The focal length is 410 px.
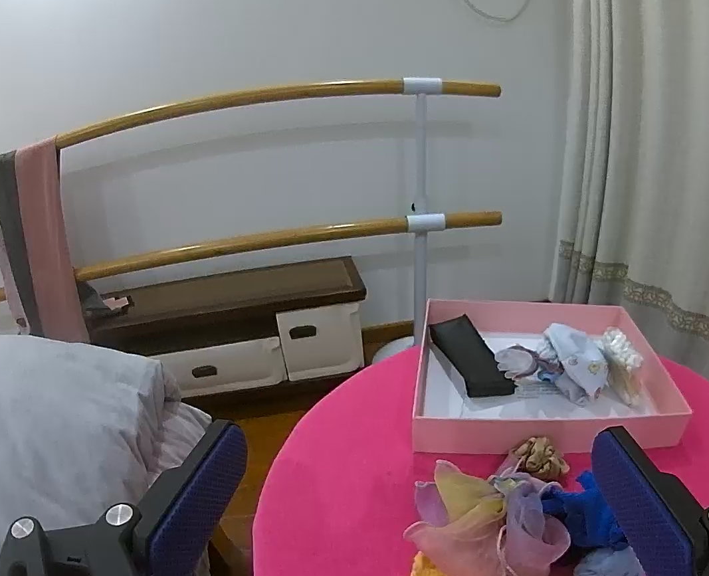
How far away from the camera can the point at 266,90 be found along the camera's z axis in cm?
124.5

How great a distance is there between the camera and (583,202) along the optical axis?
5.016 ft

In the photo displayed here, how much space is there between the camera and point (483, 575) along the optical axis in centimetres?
23.4

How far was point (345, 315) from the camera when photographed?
1586mm

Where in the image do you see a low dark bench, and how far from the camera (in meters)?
(230, 303), 1.513 meters

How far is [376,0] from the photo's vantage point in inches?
54.72

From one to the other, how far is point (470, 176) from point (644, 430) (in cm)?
159.0

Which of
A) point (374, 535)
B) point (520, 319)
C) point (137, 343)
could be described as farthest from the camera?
point (137, 343)

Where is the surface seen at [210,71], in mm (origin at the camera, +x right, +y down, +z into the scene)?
(-579, -824, 1414)

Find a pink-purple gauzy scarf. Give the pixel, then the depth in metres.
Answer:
[482,529], 0.238 metres

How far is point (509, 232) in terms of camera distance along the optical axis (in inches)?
76.26

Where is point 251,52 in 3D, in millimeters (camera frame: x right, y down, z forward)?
(-424, -891, 1411)

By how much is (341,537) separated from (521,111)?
184.1 centimetres

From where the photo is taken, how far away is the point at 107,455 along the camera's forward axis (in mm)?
509

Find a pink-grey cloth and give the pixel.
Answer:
(40, 237)

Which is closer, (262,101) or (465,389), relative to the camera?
(465,389)

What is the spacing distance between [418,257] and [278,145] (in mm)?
717

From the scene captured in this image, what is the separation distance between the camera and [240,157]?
5.262 ft

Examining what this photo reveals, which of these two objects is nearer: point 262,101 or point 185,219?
point 262,101

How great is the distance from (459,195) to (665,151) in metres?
0.93
